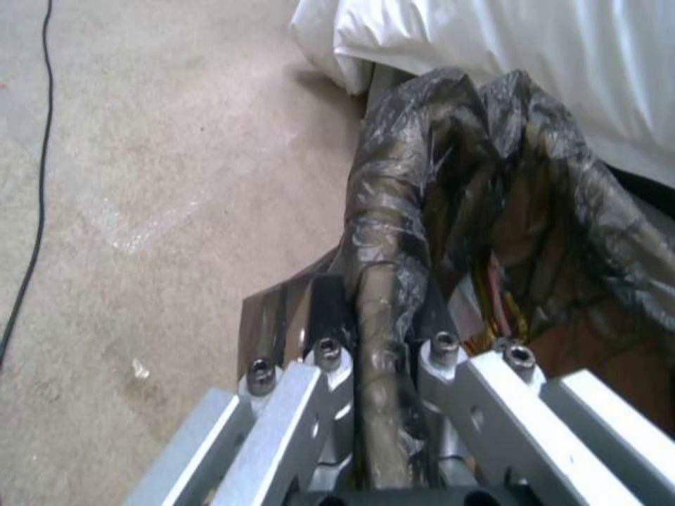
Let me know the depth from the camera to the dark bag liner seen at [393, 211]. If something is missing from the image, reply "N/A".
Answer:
Around 13.5 centimetres.
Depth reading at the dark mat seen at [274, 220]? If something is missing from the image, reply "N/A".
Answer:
N/A
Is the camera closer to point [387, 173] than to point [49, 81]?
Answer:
yes
